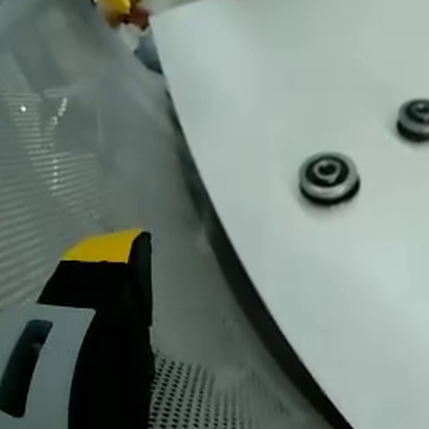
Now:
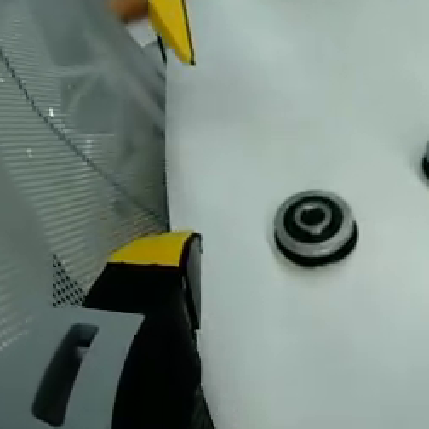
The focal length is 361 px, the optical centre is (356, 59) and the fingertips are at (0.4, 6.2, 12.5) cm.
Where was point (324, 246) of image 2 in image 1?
[338, 188]
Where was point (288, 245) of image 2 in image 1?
[310, 191]
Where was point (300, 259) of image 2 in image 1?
[319, 201]
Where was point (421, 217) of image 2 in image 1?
[401, 163]
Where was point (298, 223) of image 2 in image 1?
[318, 175]
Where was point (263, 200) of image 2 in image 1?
[280, 166]
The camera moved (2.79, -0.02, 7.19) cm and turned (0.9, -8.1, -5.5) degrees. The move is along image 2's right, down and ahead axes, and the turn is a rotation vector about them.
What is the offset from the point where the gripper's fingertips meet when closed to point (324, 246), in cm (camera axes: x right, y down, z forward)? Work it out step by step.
Same point in image 1: (338, 188)
Lens distortion: large, but it mostly cancels out here
Corrected for the turn = (338, 188) rotated by (-0.9, 8.1, 5.5) degrees = (376, 195)
Disparity in x = 376 - 324 = 52 px
Pixels from centre = 376 - 356 = 20 px
Depth = (focal length × move right - pixels from centre × move ahead) / disparity = (361 × 2.79 - 20 × 7.19) / 52 = (1007.19 - 143.8) / 52 = 863.39 / 52 = 16.6 cm
Right of the camera ≈ -1.6 cm
Down from the camera ≈ 9.5 cm
Offset = (right, down, depth) - fingertips = (-1.6, 9.5, 16.6) - (0.4, 6.2, 12.5) = (-2.0, 3.3, 4.1) cm
If I closed now, would that point be between the fingertips? no
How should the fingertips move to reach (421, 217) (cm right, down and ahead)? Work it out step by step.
Same point in image 1: (401, 163)
Lens distortion: too large to triangulate
Estimated depth ≈ 19.1 cm
Right of the camera ≈ 3.7 cm
Down from the camera ≈ 9.0 cm
Offset = (right, down, depth) - fingertips = (3.7, 9.0, 19.1) - (0.4, 6.2, 12.5) = (3.3, 2.8, 6.6) cm
If I closed now, would that point be between the fingertips? no
